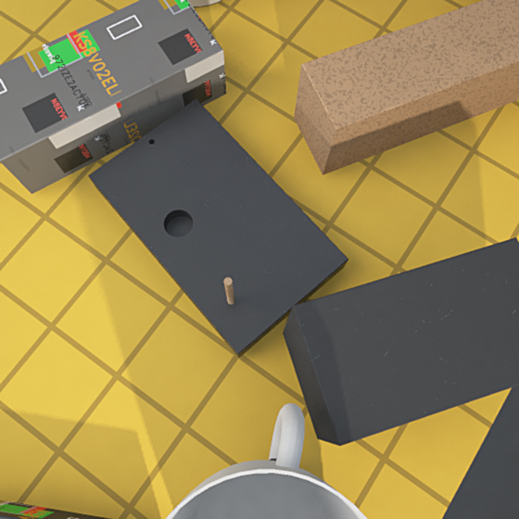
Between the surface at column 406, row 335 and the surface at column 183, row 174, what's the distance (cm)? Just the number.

18.4

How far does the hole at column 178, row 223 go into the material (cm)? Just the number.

1.2

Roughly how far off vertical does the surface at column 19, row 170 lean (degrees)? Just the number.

0

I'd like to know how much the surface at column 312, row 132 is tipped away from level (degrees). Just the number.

90

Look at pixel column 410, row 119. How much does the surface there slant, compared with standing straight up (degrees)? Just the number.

0

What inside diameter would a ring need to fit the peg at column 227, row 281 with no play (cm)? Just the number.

0.4

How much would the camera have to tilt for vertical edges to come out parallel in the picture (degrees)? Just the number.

73

